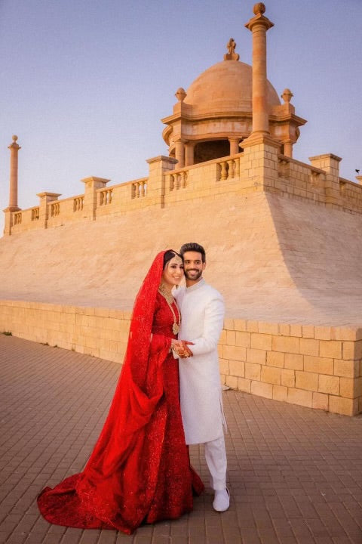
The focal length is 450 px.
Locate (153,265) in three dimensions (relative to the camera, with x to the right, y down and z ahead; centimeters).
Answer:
(-19, -4, 312)

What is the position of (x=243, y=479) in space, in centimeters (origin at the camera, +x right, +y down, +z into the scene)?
(51, 170, 373)

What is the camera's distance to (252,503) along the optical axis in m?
3.32

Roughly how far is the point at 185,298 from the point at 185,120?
67.0 feet

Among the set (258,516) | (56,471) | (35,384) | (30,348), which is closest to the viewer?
(258,516)

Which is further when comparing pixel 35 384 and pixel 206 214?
pixel 206 214

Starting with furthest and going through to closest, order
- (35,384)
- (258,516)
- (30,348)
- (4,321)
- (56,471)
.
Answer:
(4,321) > (30,348) > (35,384) > (56,471) > (258,516)

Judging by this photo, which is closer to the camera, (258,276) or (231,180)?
(258,276)

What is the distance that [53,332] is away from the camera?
10.6 meters

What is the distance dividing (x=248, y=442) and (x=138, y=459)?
189 cm

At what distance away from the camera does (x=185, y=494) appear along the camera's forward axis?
3.12 meters

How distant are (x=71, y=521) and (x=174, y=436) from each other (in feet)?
2.92

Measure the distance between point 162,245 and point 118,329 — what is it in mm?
5713

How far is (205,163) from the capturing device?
14570 mm

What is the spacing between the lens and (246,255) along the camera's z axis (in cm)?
1150

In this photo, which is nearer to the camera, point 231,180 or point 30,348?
point 30,348

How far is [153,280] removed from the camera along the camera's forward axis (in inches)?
122

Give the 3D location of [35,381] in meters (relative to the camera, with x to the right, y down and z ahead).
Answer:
(-2.33, 1.75, 7.26)

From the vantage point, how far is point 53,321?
10.6 meters

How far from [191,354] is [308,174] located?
12682 mm

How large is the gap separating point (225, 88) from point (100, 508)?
22570 mm

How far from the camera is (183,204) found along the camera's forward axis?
15.2 m

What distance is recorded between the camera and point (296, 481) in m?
3.65
